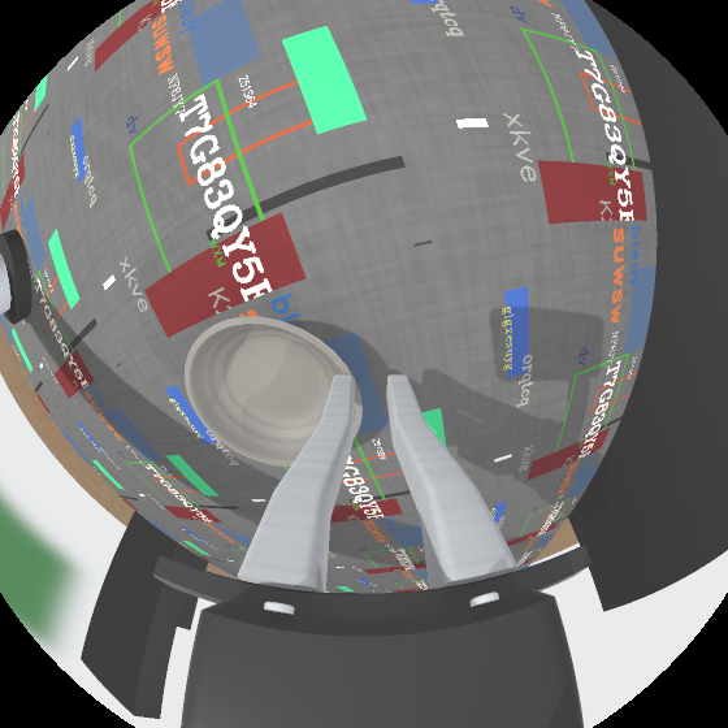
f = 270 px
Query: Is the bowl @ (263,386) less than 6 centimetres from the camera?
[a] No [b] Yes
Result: a
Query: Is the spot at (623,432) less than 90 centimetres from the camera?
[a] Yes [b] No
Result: a
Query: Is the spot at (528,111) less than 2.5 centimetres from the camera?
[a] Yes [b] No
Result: b
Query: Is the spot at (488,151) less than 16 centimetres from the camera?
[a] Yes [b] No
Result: a
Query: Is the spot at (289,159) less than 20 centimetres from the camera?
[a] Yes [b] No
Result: a
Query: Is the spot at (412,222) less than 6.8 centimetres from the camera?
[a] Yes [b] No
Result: b
